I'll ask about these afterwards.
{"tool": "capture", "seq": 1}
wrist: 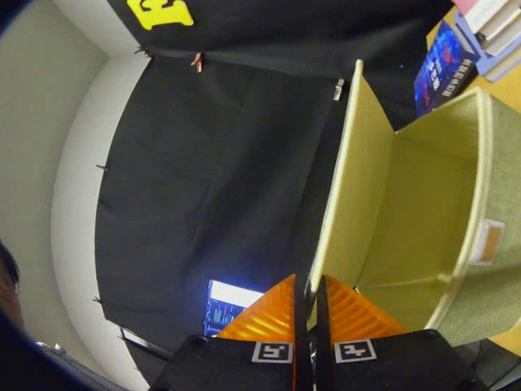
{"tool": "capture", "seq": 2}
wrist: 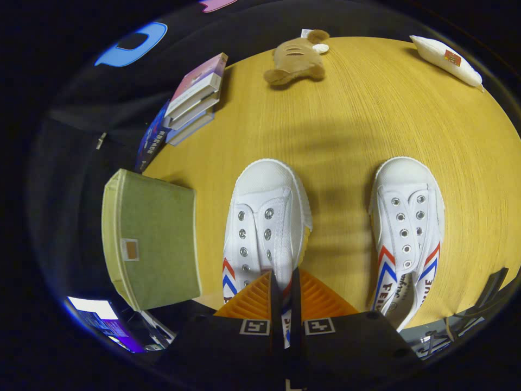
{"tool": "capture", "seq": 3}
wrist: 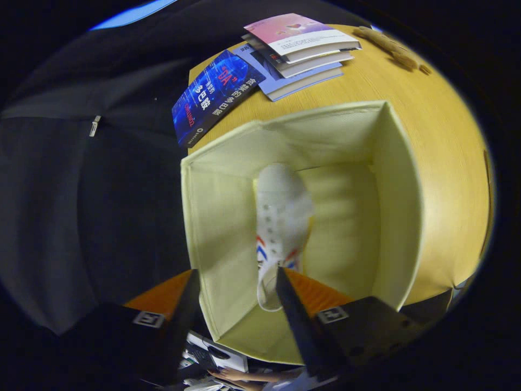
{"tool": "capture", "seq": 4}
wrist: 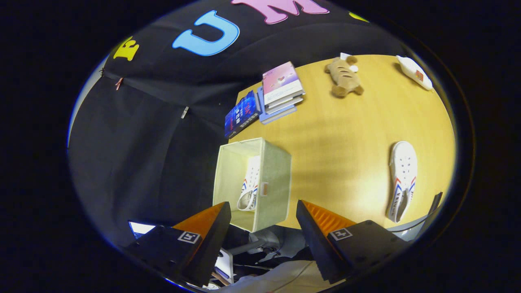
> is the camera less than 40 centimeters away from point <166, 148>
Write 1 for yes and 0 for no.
0
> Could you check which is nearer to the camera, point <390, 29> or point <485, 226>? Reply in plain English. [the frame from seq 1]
Between point <390, 29> and point <485, 226>, the one that comes first in depth is point <485, 226>.
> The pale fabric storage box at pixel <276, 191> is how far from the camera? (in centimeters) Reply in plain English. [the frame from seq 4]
The range from the camera to the pale fabric storage box at pixel <276, 191> is 36.2 centimeters.
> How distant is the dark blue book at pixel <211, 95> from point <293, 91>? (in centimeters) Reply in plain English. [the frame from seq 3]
A string stretched from point <293, 91> to the dark blue book at pixel <211, 95> would measure 16.9 centimeters.
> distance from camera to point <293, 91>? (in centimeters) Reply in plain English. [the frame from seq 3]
The distance between the lens and point <293, 91> is 28.3 centimeters.
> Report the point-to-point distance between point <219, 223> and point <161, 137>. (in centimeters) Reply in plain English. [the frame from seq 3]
Between point <219, 223> and point <161, 137>, the distance is 76.0 centimeters.
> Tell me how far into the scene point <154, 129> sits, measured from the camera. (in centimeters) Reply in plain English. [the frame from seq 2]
The z-distance from the camera to point <154, 129> is 46.9 centimeters.
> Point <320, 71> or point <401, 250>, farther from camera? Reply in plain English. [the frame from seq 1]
Comparing point <401, 250> and point <320, 71>, the more distant object is point <320, 71>.
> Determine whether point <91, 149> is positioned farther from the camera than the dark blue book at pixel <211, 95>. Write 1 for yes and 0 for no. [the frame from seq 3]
1
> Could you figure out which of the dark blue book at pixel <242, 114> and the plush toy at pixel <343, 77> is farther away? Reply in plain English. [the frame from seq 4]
Between the dark blue book at pixel <242, 114> and the plush toy at pixel <343, 77>, the more distant from the lens is the dark blue book.
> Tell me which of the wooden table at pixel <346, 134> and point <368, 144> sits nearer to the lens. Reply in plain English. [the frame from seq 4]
Of the wooden table at pixel <346, 134> and point <368, 144>, nearest the camera position is point <368, 144>.
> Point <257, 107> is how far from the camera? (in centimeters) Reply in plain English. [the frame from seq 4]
Seen from the camera, point <257, 107> lies at a depth of 56.4 centimeters.
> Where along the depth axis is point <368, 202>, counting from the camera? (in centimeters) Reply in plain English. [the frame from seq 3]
The camera is separated from point <368, 202> by 23.3 centimeters.
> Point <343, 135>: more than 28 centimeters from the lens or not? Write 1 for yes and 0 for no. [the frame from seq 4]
1
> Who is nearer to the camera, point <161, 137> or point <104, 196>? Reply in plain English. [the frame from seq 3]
In the comparison between point <161, 137> and point <104, 196>, the closer to the camera is point <104, 196>.
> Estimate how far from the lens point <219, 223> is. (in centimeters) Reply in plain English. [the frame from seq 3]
The range from the camera to point <219, 223> is 21.4 centimeters.
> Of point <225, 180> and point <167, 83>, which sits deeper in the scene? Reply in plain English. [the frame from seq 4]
Between point <225, 180> and point <167, 83>, the one lying at greater depth is point <167, 83>.
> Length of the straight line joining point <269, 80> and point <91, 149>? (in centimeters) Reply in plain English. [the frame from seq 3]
A straight line from point <269, 80> to point <91, 149> would be 75.7 centimeters long.
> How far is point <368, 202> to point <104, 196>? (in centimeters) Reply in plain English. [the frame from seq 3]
The Euclidean distance from point <368, 202> to point <104, 196> measures 82.4 centimeters.
